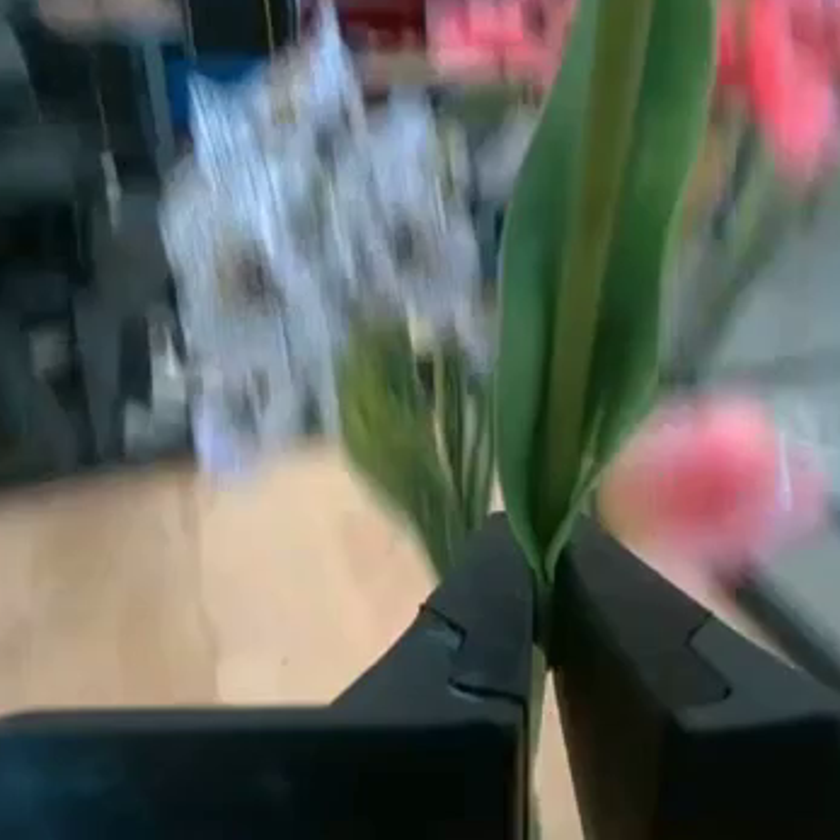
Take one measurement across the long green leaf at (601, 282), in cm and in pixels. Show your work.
True size ≈ 1.9 cm
Edge pixels: (502, 263), (664, 295)
Size in pixels = √((664 − 502)² + (295 − 263)²) = 165 px
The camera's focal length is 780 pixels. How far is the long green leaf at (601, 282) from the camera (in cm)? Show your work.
Depth = focal length × true size ÷ size in pixels = 780 × 1.9 ÷ 165 = 9.0 cm
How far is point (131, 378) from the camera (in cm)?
35.0
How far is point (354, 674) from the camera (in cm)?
43.8
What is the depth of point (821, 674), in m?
0.434
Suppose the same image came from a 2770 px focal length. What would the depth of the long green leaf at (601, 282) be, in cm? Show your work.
Depth = focal length × true size ÷ size in pixels = 2770 × 1.9 ÷ 165 = 31.9 cm
